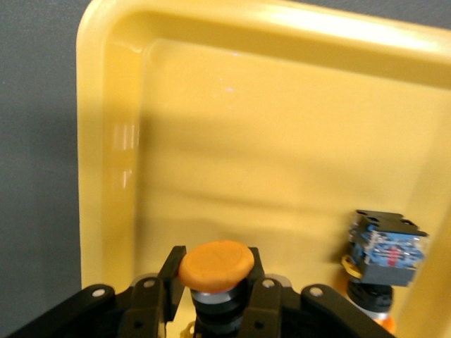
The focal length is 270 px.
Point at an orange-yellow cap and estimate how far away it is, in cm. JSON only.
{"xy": [215, 267], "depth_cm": 12.5}
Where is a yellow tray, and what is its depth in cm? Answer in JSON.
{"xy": [244, 121], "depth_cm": 17.2}
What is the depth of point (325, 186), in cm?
18.4
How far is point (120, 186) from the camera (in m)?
0.172
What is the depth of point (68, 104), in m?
0.174
